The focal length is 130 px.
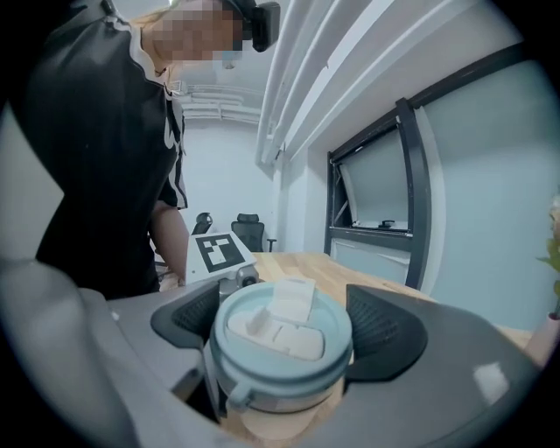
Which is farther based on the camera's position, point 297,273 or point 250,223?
point 250,223

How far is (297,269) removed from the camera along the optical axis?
0.625 metres

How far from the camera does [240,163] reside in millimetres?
2153

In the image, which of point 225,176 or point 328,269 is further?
point 225,176

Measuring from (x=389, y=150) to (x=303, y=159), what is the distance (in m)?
0.896

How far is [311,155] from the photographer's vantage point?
1.315m

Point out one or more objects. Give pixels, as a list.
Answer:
- lid (281, 338)

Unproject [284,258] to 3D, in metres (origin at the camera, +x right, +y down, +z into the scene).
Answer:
(0.015, 0.218, 0.820)

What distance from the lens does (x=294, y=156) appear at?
1789 millimetres

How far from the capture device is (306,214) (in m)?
1.325

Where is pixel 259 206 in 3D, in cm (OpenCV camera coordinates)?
(-40.0, -31.5, 225.9)

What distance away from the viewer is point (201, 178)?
199.0 centimetres

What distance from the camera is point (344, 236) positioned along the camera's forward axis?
116.6cm

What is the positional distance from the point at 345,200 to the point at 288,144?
1.058 meters

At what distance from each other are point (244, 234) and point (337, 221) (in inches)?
52.79

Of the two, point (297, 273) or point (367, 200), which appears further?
point (367, 200)

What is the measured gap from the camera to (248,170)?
219.6 cm

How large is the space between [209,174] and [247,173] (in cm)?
65.6
